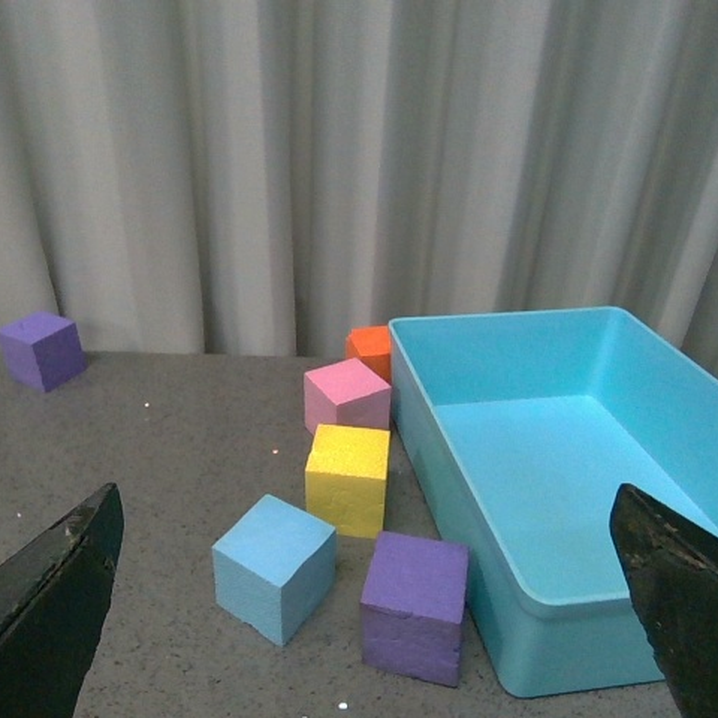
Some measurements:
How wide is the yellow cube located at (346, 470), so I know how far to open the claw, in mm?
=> 57 mm
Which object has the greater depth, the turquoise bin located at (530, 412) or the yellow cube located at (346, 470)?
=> the turquoise bin
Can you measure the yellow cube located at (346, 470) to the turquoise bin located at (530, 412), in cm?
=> 26.7 cm
